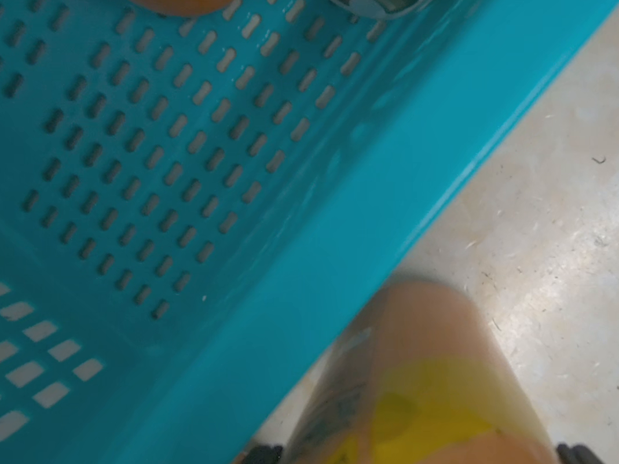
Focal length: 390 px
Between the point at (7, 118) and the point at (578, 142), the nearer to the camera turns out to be the point at (578, 142).
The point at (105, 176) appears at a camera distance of 6.8 in.
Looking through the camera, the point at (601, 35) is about 4.9 in away.
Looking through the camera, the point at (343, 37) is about 5.6 in away.
